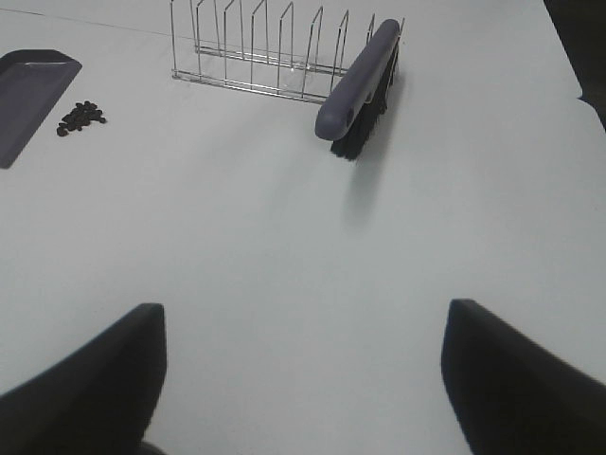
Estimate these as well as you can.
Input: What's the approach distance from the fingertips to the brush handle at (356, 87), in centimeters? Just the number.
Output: 34.9
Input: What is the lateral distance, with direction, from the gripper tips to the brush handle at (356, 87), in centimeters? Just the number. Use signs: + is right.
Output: 5.7
